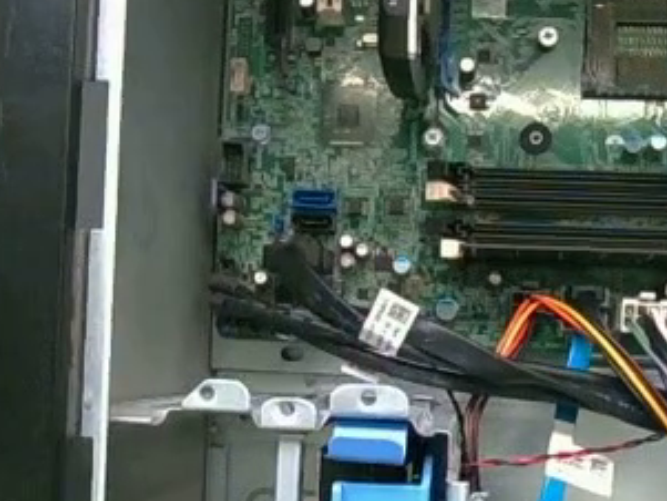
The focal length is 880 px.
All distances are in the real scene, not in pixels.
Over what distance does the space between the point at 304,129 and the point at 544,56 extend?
95 mm

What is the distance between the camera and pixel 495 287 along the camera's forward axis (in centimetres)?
32.7

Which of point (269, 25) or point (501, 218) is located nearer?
point (501, 218)

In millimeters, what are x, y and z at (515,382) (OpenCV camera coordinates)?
(56, 40, 265)

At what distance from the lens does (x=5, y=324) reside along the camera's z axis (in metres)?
0.188

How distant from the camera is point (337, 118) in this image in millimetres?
344

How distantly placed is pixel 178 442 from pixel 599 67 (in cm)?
20.8

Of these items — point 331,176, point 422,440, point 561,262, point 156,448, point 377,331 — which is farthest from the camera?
point 331,176

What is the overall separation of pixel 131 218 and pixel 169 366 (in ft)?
0.186

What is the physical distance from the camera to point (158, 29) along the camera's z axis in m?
0.268

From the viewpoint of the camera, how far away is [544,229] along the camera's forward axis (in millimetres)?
320

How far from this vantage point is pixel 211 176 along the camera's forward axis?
13.40 inches

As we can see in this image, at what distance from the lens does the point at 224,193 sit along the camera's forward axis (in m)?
0.338

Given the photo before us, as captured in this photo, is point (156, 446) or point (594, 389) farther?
point (156, 446)

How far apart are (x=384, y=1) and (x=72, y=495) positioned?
17.1 centimetres

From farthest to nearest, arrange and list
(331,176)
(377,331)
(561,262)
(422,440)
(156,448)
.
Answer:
1. (331,176)
2. (561,262)
3. (156,448)
4. (377,331)
5. (422,440)

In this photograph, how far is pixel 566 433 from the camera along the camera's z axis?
0.276 m

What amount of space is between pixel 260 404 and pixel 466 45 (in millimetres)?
196

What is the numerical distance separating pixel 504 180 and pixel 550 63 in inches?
1.96

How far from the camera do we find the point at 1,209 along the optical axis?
0.625ft

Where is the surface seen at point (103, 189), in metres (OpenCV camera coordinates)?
(-0.049, -0.012, 0.194)

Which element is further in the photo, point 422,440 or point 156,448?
point 156,448

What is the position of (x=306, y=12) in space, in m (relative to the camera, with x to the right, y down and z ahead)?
(-0.009, -0.089, 0.344)
